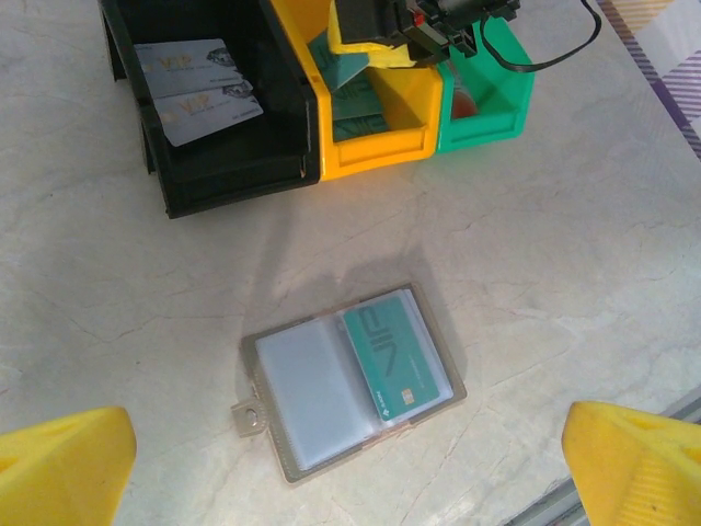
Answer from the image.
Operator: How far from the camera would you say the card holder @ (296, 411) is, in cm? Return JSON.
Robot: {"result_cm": 30.5}
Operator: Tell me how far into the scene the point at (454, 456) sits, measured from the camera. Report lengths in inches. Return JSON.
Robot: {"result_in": 13.1}
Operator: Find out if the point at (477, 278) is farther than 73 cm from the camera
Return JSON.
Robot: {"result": false}
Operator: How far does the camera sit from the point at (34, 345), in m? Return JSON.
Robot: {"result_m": 0.269}
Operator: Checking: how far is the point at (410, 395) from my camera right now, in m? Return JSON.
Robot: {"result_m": 0.329}
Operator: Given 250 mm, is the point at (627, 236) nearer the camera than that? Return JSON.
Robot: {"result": false}
